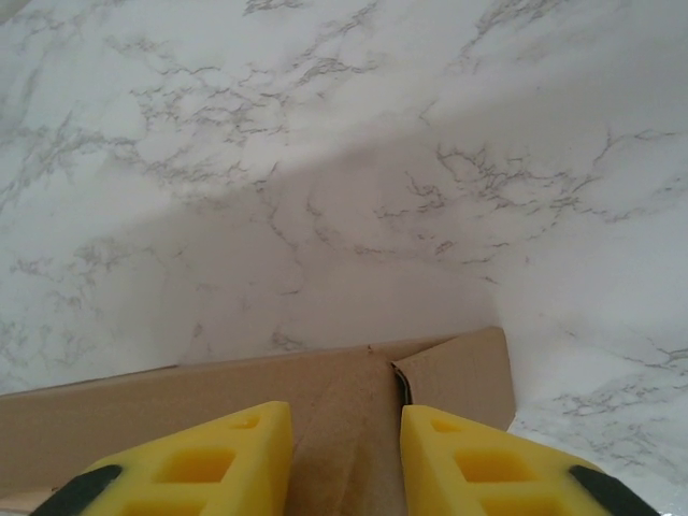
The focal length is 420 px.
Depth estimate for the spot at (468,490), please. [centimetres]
6 cm.
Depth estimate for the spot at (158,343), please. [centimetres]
39 cm.
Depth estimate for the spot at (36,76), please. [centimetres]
51 cm.
